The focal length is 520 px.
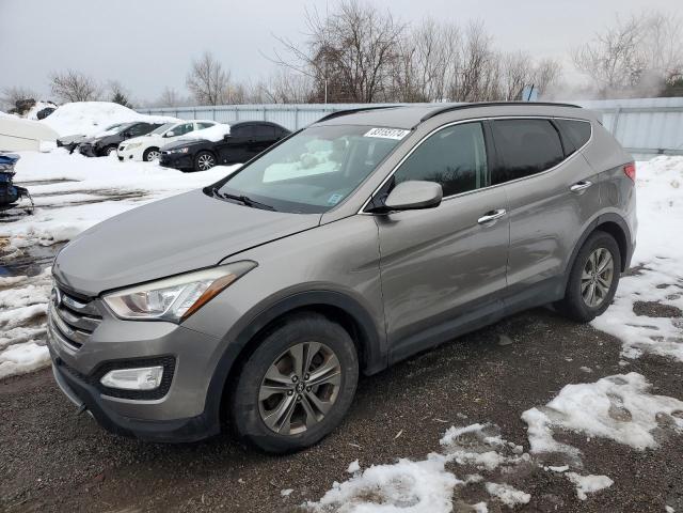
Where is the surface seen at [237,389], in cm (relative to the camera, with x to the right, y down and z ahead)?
(-49, 62, 246)

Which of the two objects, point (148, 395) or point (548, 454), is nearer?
point (148, 395)

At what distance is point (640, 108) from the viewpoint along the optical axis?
12102 mm

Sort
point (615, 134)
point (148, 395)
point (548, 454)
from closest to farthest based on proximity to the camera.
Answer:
point (148, 395) < point (548, 454) < point (615, 134)

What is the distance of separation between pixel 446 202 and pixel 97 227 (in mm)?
2151

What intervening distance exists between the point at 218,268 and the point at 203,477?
1.08 meters

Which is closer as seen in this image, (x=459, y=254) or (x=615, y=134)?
(x=459, y=254)

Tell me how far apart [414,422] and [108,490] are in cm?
165

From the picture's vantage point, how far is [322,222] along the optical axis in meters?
2.75

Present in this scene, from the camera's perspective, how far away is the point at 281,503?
243 centimetres

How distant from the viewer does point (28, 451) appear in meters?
2.84

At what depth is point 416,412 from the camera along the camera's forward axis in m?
3.15

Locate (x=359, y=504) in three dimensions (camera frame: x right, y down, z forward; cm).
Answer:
(8, 113, 239)

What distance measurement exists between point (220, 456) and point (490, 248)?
2.04 m

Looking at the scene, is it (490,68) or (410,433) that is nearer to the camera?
(410,433)

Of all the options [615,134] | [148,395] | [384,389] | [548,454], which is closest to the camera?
[148,395]

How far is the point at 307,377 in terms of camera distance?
268 centimetres

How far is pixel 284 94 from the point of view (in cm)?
3334

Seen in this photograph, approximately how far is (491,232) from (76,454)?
108 inches

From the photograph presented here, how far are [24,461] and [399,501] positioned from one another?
1976 millimetres

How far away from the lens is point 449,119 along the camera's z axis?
3355 millimetres

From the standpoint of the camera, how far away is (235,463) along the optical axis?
272 cm

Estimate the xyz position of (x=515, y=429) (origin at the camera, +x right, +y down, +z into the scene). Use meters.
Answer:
(0.99, 0.98, 2.96)
